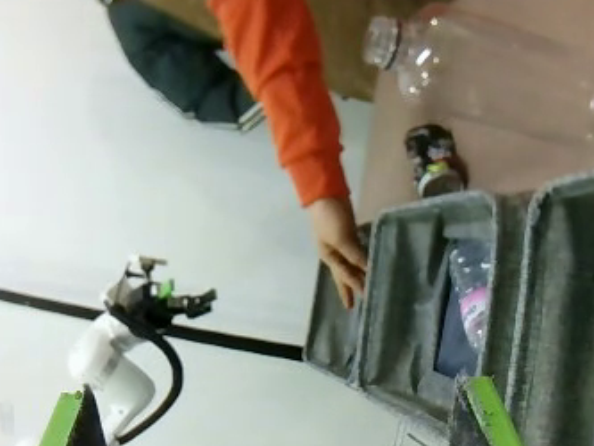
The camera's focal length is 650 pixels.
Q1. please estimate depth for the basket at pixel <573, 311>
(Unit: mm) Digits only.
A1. 463

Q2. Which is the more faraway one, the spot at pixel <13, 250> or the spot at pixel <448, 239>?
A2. spot at pixel <13, 250>

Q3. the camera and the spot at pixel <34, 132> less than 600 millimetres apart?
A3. no

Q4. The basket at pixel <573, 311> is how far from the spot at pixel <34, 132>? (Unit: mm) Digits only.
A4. 1314

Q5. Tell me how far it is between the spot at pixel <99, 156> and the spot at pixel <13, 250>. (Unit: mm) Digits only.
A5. 298

